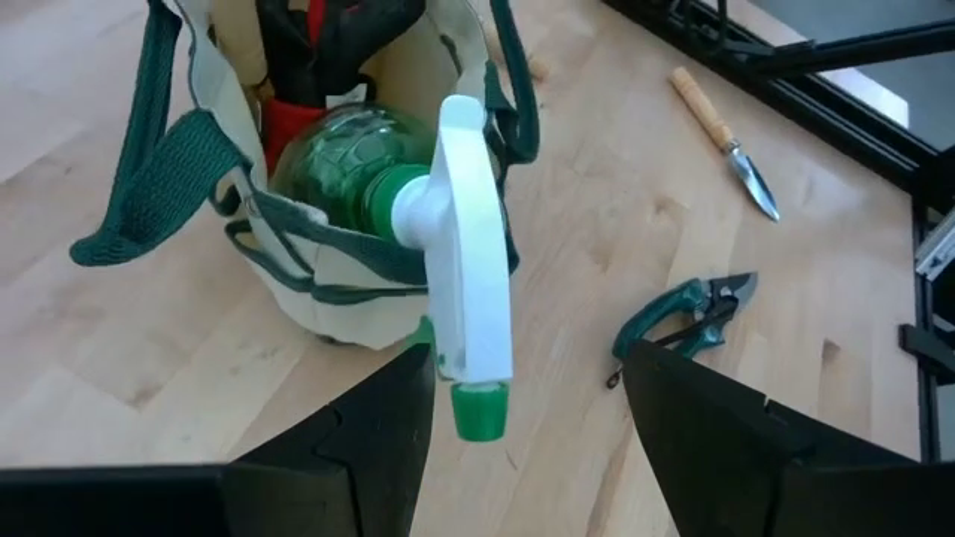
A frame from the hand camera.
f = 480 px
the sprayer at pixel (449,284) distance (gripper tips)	2.9 cm
